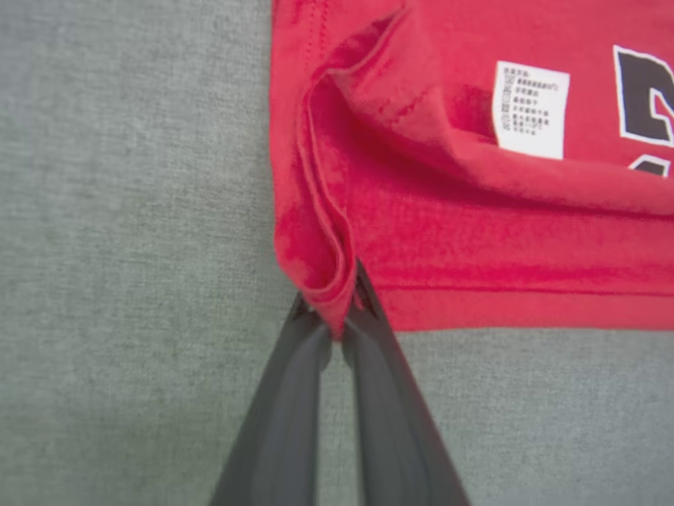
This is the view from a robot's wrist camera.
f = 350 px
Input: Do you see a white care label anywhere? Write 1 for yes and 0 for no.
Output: 1
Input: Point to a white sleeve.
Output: white sleeve not visible
